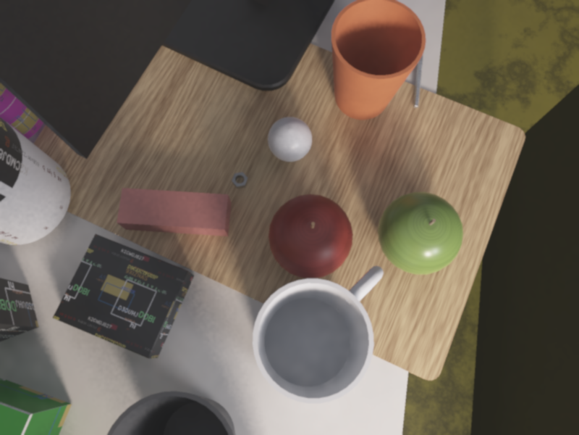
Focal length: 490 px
Measured in 3D, the distance from the mug at (315, 338) to the point at (92, 312) is 18cm.
The distance between the lens and the block at (174, 212) is 42cm.
The straight-line distance between the ball at (289, 139) and the point at (298, 242) is 10cm.
Judging by eye, the point at (406, 109) is 47cm from the camera.
Seen from the camera, the ball at (289, 139) lies at a depth of 42cm.
The block at (174, 212) and the point at (406, 109) sit about 24cm from each other.
